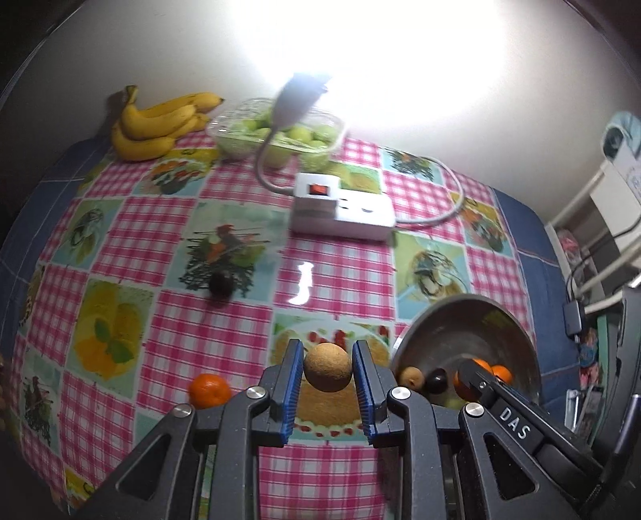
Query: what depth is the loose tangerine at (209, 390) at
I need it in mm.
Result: approximately 158 millimetres
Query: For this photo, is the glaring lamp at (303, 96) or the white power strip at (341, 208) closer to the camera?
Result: the glaring lamp
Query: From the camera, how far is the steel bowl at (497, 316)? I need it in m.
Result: approximately 0.237 metres
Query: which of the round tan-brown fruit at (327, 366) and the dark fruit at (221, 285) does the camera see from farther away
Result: the dark fruit
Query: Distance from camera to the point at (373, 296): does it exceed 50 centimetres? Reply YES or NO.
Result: NO
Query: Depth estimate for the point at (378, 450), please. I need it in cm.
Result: approximately 18.2 centimetres
